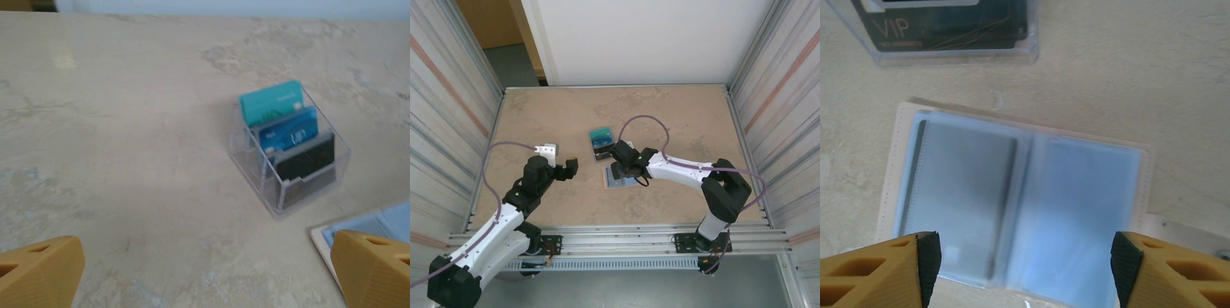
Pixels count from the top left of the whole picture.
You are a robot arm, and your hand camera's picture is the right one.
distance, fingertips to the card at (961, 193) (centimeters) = 6.8
